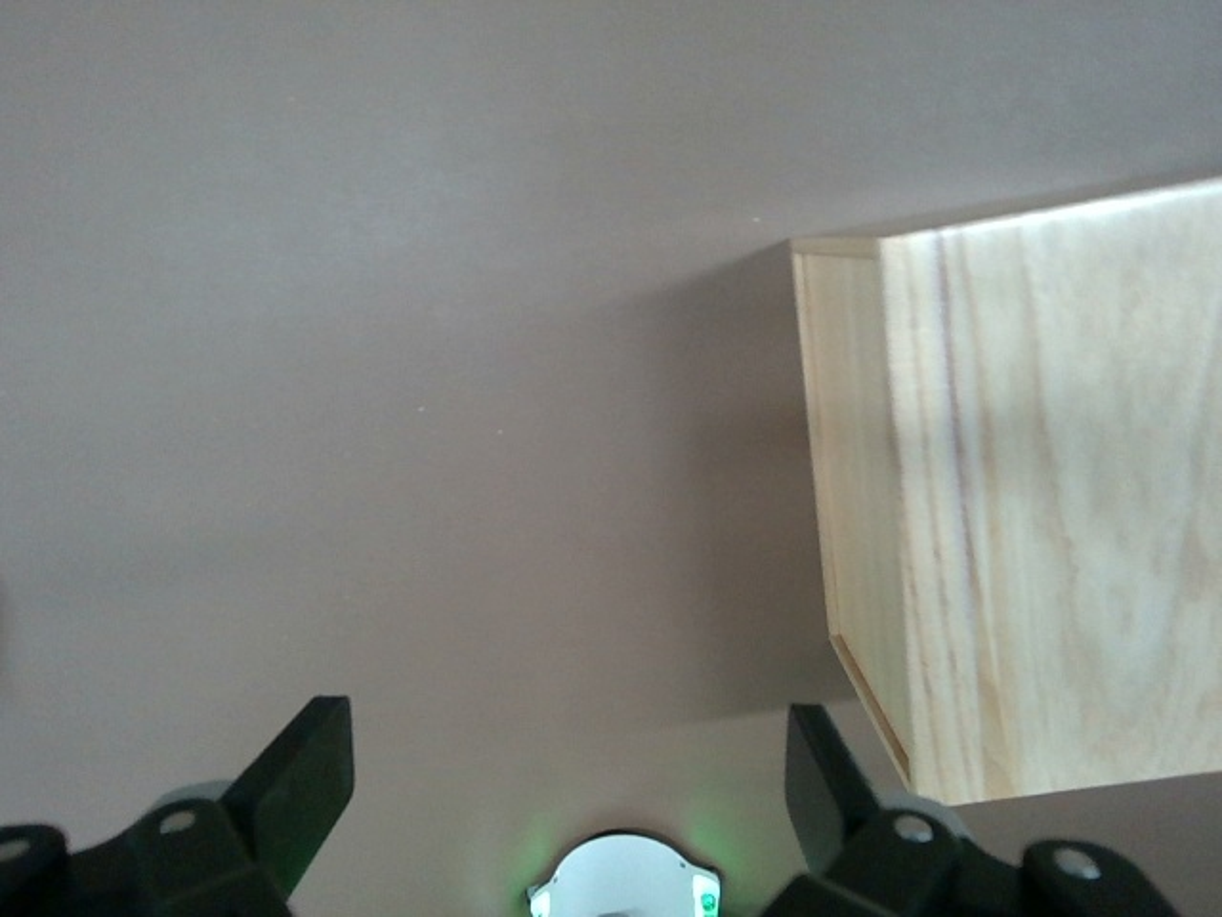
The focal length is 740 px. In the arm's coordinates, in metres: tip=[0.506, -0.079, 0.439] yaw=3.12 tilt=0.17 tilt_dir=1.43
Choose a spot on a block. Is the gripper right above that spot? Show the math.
Block: pixel (1016, 371)
Where the gripper would land: (614, 404)
Offset right in the picture ≈ 0.210 m
Offset up in the picture ≈ 0.051 m
Picture right, in the arm's axes = (cos(yaw), sin(yaw)) = (cos(3.12), sin(3.12)) = (-1.000, 0.022)
Picture up, in the arm's axes = (-sin(yaw), cos(yaw)) = (-0.022, -1.000)
Move = offset right × picture right + offset up × picture up = 0.210 × (-1.000, 0.022) + 0.051 × (-0.022, -1.000) = (-0.211, -0.046) m
New position = tip + move = (0.506, -0.079) + (-0.211, -0.046) = (0.295, -0.125) m
Distance to move = √((-0.211)² + (-0.046)²) = 0.216 m
Lined up (within 0.02 m)? 0.216 ≥ 0.02, so no
